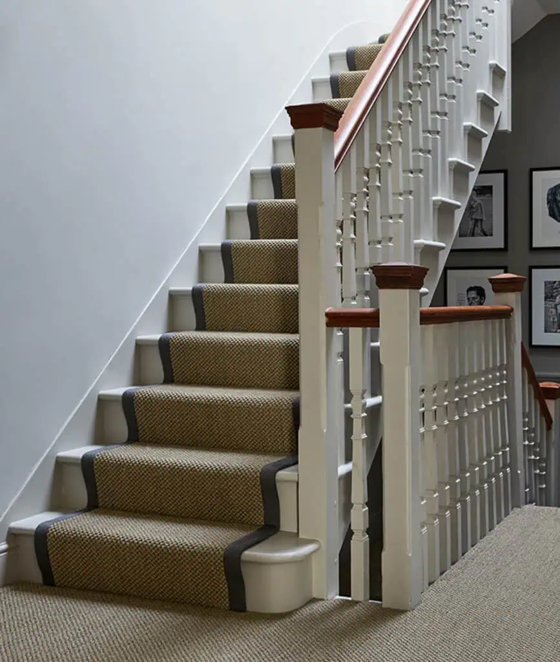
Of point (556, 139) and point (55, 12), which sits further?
point (556, 139)

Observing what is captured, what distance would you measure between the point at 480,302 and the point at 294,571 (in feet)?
13.5

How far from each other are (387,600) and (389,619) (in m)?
0.11

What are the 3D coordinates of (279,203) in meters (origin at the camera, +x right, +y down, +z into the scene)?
(0.00, -0.56, 4.09)

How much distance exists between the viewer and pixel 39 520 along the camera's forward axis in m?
2.99

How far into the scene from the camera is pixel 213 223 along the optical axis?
163 inches

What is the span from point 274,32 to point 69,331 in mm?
2181

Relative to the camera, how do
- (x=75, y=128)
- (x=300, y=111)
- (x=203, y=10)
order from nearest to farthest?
(x=300, y=111) < (x=75, y=128) < (x=203, y=10)

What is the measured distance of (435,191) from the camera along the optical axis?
3990 mm

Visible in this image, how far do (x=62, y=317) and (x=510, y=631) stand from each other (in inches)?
69.1

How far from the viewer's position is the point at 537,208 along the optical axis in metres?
6.21

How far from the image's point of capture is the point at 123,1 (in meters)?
3.53

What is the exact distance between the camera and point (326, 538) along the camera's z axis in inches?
107

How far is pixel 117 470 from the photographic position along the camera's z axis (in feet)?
10.0

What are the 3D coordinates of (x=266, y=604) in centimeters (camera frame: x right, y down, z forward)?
(-4, 76, 260)

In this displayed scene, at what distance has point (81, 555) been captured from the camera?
2.82 meters

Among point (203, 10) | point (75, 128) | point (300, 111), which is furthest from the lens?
point (203, 10)

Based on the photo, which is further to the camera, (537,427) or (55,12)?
(537,427)

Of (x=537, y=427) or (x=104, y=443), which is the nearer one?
(x=104, y=443)

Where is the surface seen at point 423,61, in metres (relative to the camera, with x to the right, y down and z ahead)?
(0.57, -1.08, 3.74)

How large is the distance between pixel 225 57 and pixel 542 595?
2745 mm

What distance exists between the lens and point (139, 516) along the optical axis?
9.82 feet

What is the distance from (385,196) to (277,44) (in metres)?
1.65
